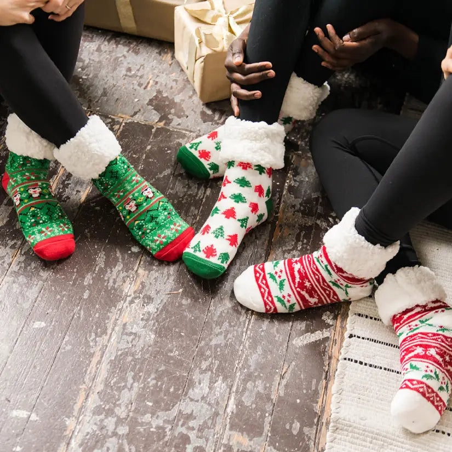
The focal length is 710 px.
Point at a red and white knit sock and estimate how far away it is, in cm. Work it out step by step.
Position in the image: (316, 273)
Edge pixels: (237, 299), (396, 245)
Span in pixels = √((396 - 237)² + (299 - 245)²) = 168 px
Physical span ≈ 29.4 cm
Depth = focal length × physical span / span in pixels = 710 × 29.4 / 168 = 124.2 cm
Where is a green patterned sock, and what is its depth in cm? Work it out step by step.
Position in the image: (38, 207)
Edge pixels: (13, 153), (60, 258)
Span in pixels = √((60 - 13)² + (258 - 153)²) = 115 px
Physical span ≈ 21.1 cm
Depth = focal length × physical span / span in pixels = 710 × 21.1 / 115 = 130.3 cm
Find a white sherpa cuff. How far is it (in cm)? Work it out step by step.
Position in the image: (356, 249)
Edge pixels: (330, 229), (383, 269)
Span in pixels = √((383 - 330)² + (269 - 229)²) = 66 px
Physical span ≈ 10.9 cm
Depth = focal length × physical span / span in pixels = 710 × 10.9 / 66 = 117.3 cm
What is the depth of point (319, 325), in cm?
127.7
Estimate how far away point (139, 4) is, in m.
1.590
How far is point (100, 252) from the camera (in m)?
1.334
